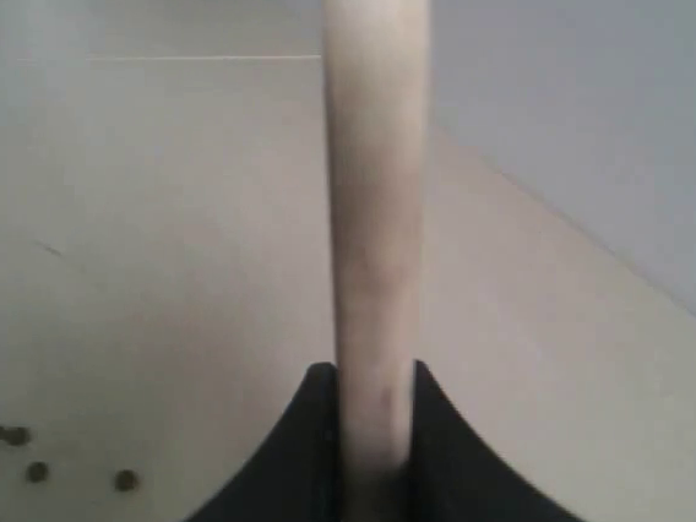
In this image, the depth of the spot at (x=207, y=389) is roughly 29.1 centimetres.
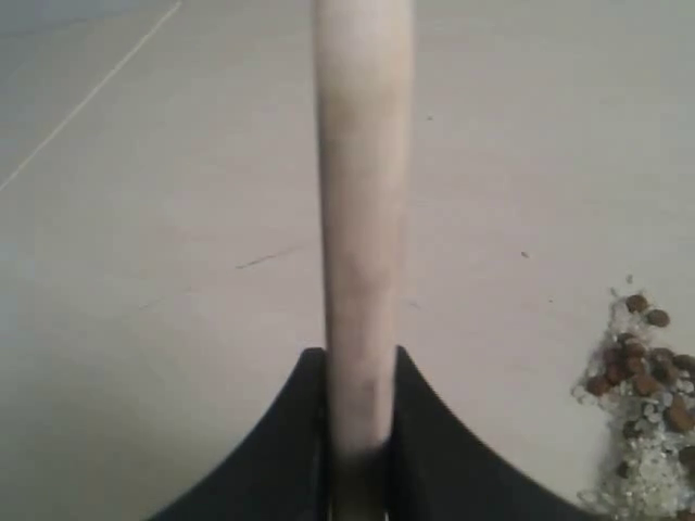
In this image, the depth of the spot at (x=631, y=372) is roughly 20.7 centimetres.
